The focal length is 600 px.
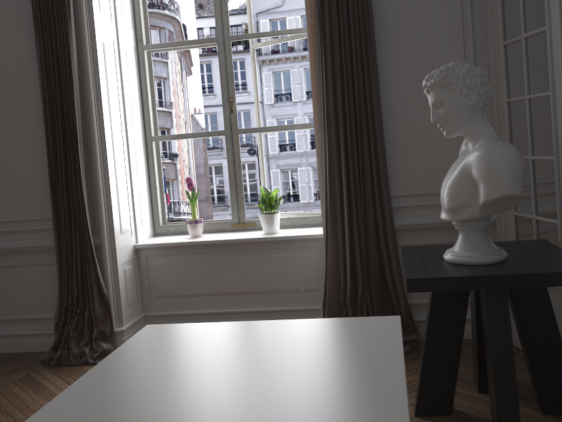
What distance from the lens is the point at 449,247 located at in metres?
3.15

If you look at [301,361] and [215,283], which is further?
[215,283]

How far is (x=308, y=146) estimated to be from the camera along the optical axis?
7.54m

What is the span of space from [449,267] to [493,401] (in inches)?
23.6

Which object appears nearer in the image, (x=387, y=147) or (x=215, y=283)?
(x=387, y=147)

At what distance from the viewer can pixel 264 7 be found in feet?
24.3

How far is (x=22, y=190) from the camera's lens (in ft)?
14.4

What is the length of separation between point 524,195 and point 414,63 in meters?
1.09

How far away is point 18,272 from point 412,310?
9.27 ft

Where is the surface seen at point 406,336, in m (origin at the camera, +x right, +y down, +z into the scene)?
(0.79, 0.79, 3.85)

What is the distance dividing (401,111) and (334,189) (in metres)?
0.67

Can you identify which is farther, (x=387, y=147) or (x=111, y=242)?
(x=111, y=242)

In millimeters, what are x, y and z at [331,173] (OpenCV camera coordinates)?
(327, -243, 3887)

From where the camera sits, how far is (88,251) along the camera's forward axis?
13.8 feet

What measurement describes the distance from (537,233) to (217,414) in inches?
98.0

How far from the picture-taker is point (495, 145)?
250 centimetres

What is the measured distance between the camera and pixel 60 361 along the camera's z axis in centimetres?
414

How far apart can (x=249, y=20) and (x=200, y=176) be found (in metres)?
2.97

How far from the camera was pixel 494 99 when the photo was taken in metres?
3.61

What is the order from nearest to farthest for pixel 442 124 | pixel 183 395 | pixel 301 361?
pixel 183 395 → pixel 301 361 → pixel 442 124

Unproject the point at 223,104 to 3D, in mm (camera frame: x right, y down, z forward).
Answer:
(-451, -844, 4716)

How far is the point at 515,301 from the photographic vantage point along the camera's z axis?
2793 millimetres

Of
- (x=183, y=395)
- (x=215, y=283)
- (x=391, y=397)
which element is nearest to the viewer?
(x=391, y=397)
